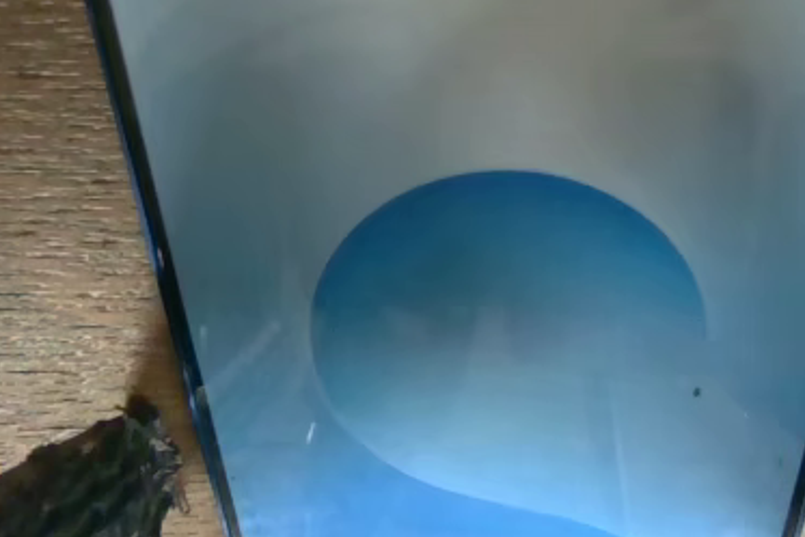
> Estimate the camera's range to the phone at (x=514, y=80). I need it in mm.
67
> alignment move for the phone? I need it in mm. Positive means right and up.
+2, +54
